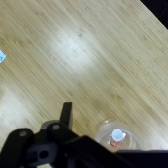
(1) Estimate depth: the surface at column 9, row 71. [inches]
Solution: Relative to the camera, the surface at column 9, row 71 sits at a depth of 18.2 in.
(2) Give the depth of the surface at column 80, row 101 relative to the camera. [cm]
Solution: The surface at column 80, row 101 sits 44.9 cm from the camera.
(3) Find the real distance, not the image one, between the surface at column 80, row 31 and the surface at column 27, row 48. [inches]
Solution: Straight-line distance, the surface at column 80, row 31 to the surface at column 27, row 48: 5.3 in.
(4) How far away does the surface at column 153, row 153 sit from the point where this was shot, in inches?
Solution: The surface at column 153, row 153 has a depth from the camera of 3.7 in.
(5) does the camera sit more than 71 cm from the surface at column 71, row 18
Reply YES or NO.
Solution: NO.
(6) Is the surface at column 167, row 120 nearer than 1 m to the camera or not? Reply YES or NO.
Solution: YES.
